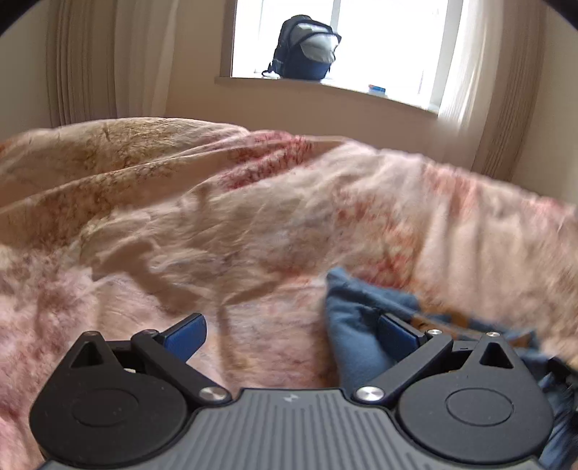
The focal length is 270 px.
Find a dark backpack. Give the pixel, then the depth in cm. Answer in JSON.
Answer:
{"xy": [307, 47], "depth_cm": 121.8}

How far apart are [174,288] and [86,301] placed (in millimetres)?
75

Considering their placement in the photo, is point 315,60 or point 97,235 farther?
point 315,60

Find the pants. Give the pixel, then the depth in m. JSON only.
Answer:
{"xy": [356, 325], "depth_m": 0.148}

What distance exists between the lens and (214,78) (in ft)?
4.19

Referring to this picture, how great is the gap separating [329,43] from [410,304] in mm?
1645

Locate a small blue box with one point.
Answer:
(378, 89)

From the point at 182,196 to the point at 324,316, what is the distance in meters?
0.18

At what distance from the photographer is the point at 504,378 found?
5.2 cm

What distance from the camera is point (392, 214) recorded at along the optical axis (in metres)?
0.26

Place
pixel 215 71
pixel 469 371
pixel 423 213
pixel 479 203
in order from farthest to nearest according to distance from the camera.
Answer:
pixel 215 71 → pixel 479 203 → pixel 423 213 → pixel 469 371

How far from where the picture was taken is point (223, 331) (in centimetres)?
17.0

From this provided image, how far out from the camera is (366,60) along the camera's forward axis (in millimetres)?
1517

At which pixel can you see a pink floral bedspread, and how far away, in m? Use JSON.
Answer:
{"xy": [217, 224], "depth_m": 0.223}

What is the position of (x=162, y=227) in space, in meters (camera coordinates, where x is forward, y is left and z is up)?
(0.216, 0.113, 0.019)

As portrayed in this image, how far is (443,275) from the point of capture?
0.722 feet

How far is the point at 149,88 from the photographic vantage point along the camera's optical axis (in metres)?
1.17

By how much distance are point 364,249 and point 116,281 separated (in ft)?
0.69

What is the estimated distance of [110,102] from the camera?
123.8 cm

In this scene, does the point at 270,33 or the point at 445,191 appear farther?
the point at 270,33

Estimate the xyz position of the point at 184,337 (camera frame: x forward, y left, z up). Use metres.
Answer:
(0.112, 0.049, -0.040)
